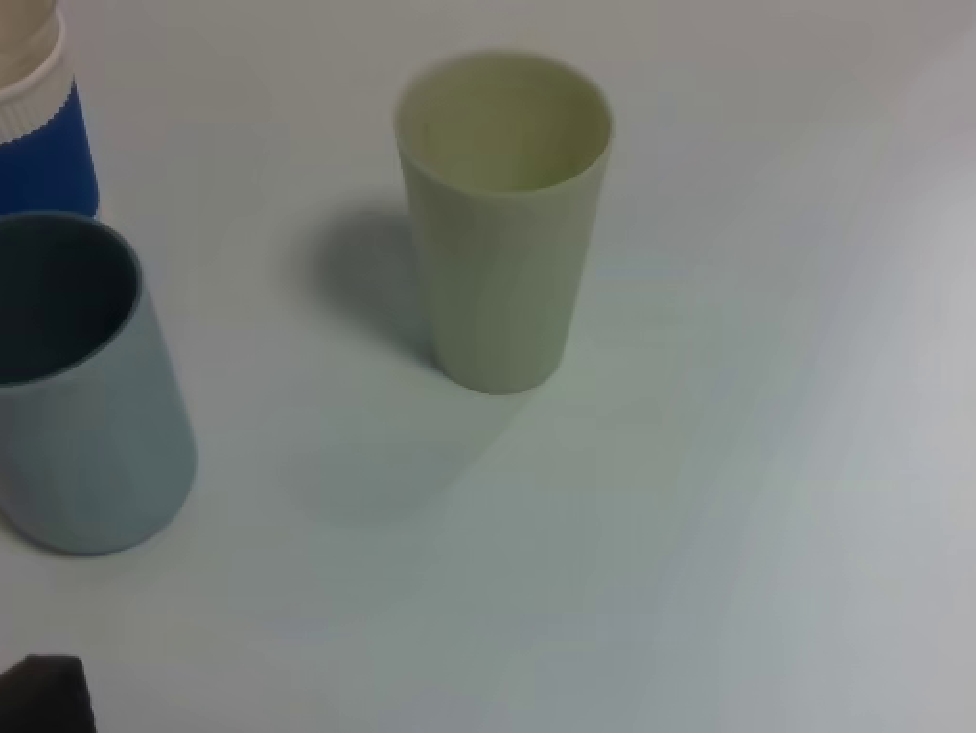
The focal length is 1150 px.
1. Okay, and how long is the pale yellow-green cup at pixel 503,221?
12.0 centimeters
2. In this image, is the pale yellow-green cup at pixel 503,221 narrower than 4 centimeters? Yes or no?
no
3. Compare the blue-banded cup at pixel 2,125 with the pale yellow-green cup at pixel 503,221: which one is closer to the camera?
the pale yellow-green cup
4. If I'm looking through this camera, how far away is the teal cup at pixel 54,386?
31.9 centimeters
